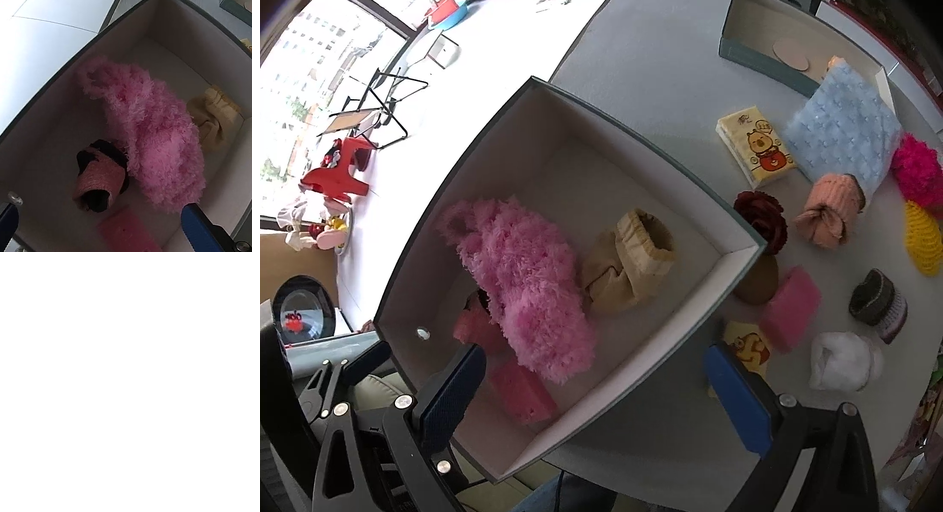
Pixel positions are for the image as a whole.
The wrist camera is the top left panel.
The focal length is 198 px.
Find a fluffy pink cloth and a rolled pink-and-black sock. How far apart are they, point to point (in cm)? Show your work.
Fluffy pink cloth: pixel (155, 133), depth ≈ 17.1 cm
Rolled pink-and-black sock: pixel (101, 181), depth ≈ 17.0 cm
Gap across the image ≈ 6.4 cm
Depth gap = 17.1 − 17.0 = 0.1 cm
Distance = √(gap across the image² + depth gap²) = √(6.4² + 0.1²) = 6.4 cm
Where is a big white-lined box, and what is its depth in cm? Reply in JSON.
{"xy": [21, 133], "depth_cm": 15.4}
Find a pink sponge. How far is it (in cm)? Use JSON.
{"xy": [129, 242], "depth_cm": 19.4}
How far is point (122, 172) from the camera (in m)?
0.185
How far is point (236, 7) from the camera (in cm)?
24.3
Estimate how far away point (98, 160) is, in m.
0.184
